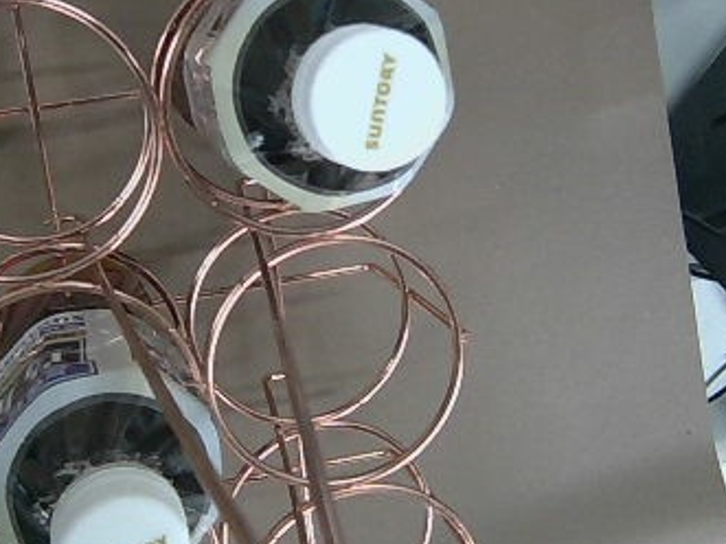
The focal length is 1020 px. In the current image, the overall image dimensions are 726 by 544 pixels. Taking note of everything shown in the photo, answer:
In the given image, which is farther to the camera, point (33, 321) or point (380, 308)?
point (380, 308)

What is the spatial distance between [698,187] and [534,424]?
14.2 centimetres

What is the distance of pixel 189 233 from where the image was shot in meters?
0.447

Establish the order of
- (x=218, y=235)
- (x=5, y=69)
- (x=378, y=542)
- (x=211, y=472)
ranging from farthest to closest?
(x=378, y=542)
(x=218, y=235)
(x=5, y=69)
(x=211, y=472)

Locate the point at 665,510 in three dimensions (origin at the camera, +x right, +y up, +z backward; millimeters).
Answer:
(159, -125, -555)

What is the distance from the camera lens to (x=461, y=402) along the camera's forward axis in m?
0.506

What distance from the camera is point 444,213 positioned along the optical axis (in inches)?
18.52

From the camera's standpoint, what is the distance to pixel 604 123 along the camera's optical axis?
1.552 feet

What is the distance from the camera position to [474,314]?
49.1 cm

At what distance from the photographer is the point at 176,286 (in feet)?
1.491

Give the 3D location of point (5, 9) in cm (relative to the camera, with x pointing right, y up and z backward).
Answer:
(-14.4, 10.5, -39.9)

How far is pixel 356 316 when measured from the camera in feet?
1.567

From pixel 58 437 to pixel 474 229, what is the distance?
0.257 m

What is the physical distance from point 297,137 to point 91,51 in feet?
0.626

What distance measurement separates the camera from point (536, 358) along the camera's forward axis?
507 mm

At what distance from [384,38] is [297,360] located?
0.863 feet

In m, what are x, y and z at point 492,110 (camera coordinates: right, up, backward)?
(0.057, 0.072, -0.459)

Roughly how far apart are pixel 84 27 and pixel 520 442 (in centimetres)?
29.0

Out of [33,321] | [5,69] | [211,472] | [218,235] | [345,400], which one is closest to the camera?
[211,472]

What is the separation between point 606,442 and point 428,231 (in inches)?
6.04

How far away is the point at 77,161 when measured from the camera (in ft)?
1.396

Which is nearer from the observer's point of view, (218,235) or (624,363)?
(218,235)
